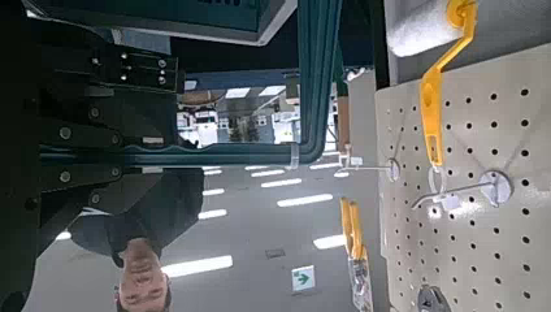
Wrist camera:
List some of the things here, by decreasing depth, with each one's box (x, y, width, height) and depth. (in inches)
fluorescent ceiling light: [313, 234, 33, 16]; 150.9 in
fluorescent ceiling light: [162, 255, 71, 23]; 137.9 in
beige pegboard: [376, 44, 175, 268]; 12.8 in
metal pegboard hook: [411, 170, 102, 39]; 11.7 in
yellow handled tool: [420, 0, 57, 168]; 9.2 in

